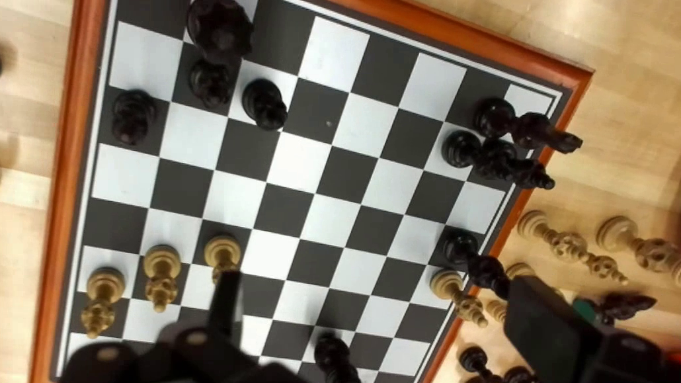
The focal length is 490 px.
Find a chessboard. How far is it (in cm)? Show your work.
Pixel: (301, 163)
Edge pixels: (53, 188), (521, 206)
Size in the image = √((521 - 53)² + (206 - 188)²) = 468 px
Physical size ≈ 36.9 cm
Depth = focal length · physical size / size in the image = 490 · 36.9 / 468 = 38.6 cm
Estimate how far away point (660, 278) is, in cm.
50.8
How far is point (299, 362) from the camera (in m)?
0.44
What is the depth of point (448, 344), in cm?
46.5
